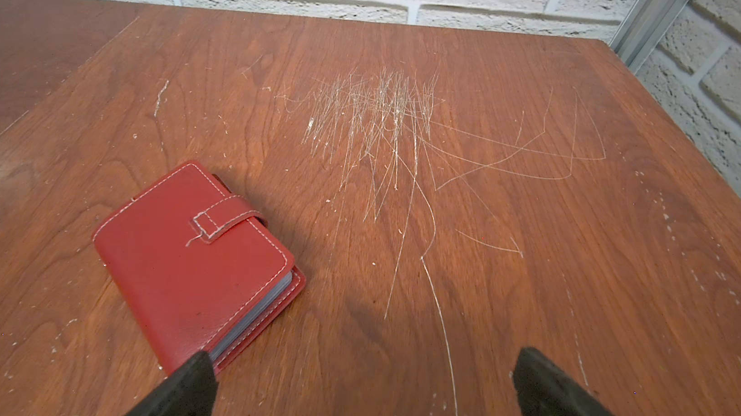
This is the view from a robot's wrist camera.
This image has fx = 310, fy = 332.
The distance from the fingertips to the plastic sleeves at (256, 311) is eight centimetres.
